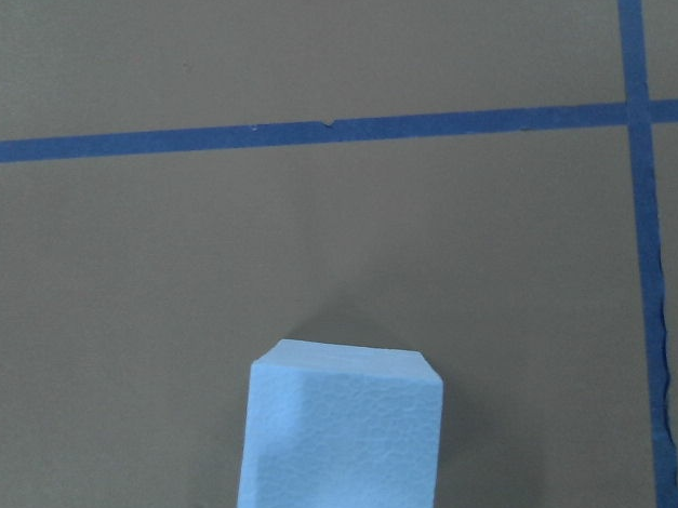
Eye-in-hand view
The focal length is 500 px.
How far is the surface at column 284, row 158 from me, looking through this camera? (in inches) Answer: 8.9 inches
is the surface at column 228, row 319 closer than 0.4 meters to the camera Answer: Yes
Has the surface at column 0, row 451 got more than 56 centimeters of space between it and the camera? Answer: No
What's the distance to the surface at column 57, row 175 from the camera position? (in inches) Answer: 9.0 inches
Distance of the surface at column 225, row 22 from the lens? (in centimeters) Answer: 22.8 centimeters
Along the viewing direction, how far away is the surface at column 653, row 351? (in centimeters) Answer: 21.7 centimeters
